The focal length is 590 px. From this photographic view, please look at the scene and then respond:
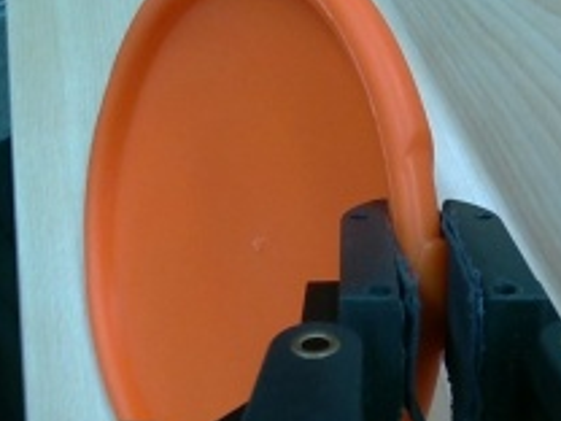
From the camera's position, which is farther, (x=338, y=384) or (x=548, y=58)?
(x=548, y=58)

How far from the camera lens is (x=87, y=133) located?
0.255 metres

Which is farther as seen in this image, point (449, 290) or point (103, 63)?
point (103, 63)

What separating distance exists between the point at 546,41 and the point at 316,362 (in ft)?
0.749

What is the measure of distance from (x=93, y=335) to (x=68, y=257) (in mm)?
35

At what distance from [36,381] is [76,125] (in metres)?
0.106

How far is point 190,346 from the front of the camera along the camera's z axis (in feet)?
0.606

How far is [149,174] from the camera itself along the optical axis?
0.696 feet

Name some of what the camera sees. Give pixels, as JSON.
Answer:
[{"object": "orange plate", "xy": [244, 168]}]

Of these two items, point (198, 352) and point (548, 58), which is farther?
point (548, 58)

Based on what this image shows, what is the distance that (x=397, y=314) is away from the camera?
75 millimetres

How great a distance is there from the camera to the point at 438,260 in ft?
0.299

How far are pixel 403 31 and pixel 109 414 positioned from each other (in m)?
0.192

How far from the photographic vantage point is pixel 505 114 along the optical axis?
0.750 feet

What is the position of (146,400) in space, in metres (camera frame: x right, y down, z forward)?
(-0.040, 0.059, 0.190)

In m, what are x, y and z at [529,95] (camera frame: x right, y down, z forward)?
(0.104, -0.048, 0.231)

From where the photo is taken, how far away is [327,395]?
0.062 m

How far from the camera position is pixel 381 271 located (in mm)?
82
